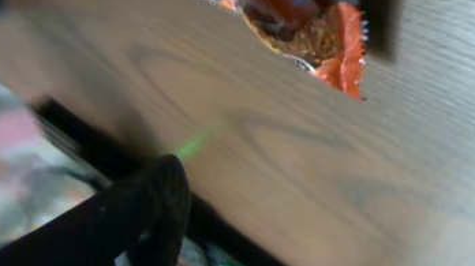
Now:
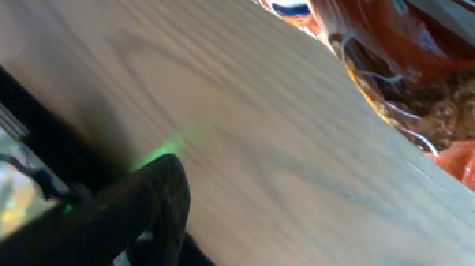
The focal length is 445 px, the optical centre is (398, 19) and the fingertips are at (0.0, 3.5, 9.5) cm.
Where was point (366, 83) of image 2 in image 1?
[256, 28]
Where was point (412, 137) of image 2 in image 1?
[294, 60]
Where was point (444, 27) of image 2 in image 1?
out of view
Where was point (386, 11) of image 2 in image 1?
out of view
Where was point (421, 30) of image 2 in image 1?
out of view
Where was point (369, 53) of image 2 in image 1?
[260, 12]
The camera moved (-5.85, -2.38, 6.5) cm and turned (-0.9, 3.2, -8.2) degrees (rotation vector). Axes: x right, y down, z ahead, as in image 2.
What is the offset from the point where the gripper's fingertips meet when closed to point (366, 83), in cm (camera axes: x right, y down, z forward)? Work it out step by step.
Same point in image 1: (256, 28)
Lens distortion: small
Corrected for the turn = (256, 28) rotated by (0.9, -3.2, 8.2) degrees = (229, -1)
Disparity in x = 229 - 366 = -137 px
Pixels from centre = 229 - 398 = -169 px
Depth = (focal length * move right - pixels from centre * move ahead) / disparity = (445 * (-5.85) - (-169) * 6.5) / (-137) = (-2603.25 - (-1098.5)) / (-137) = -1504.75 / (-137) = 11.0 cm
Right of the camera = (x - centre x) * depth / focal length = (366 - 398) * 11.0 / 445 = -0.8 cm
Down from the camera = (y - centre y) * depth / focal length = (83 - 19) * 11.0 / 445 = 1.6 cm
From the fingertips = (right, down, depth) - fingertips = (-0.8, 1.6, 11.0) - (0.0, 3.5, 9.5) = (-0.8, -1.9, 1.5) cm
Would closing now pinch that exact spot? no
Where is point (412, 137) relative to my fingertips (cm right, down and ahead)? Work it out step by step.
Same point in image 1: (294, 60)
Lens distortion: small
Corrected for the turn = (294, 60) rotated by (0.9, -3.2, 8.2) degrees = (263, 36)
Disparity in x = 263 - 412 = -149 px
Pixels from centre = 263 - 398 = -135 px
Depth = (focal length * move right - pixels from centre * move ahead) / disparity = (445 * (-5.85) - (-135) * 6.5) / (-149) = (-2603.25 - (-877.5)) / (-149) = -1725.75 / (-149) = 11.6 cm
Right of the camera = (x - centre x) * depth / focal length = (412 - 398) * 11.6 / 445 = 0.4 cm
Down from the camera = (y - centre y) * depth / focal length = (137 - 19) * 11.6 / 445 = 3.1 cm
From the fingertips = (right, down, depth) - fingertips = (0.4, 3.1, 11.6) - (0.0, 3.5, 9.5) = (0.4, -0.4, 2.1) cm
Would closing now pinch that exact spot? no
